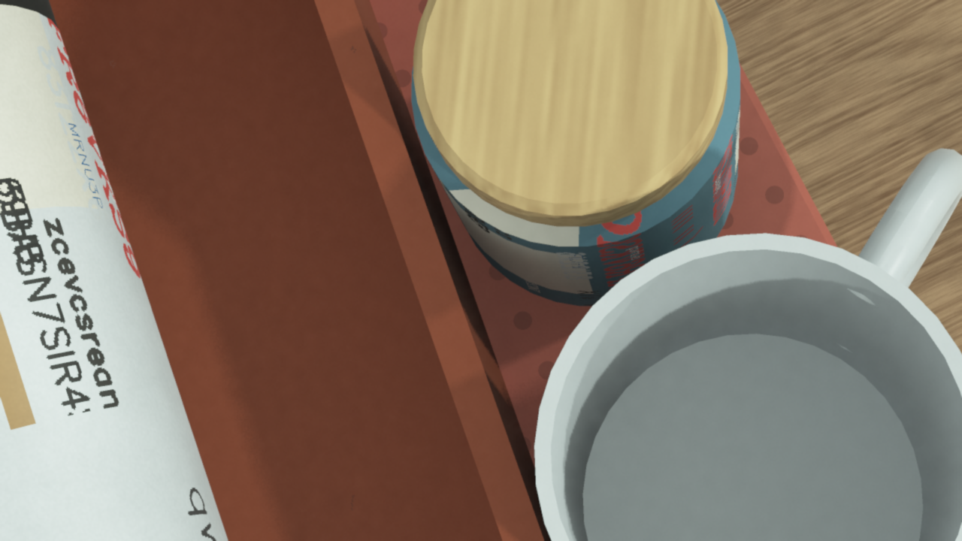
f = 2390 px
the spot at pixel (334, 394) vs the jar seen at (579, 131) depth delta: 9.5 cm
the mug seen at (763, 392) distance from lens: 54.1 cm
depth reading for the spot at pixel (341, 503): 54.7 cm
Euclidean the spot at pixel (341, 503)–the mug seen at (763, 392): 10.0 cm
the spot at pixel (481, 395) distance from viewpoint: 47.5 cm
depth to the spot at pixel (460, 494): 54.5 cm
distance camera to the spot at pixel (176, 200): 56.3 cm
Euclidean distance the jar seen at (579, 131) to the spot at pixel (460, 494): 12.0 cm
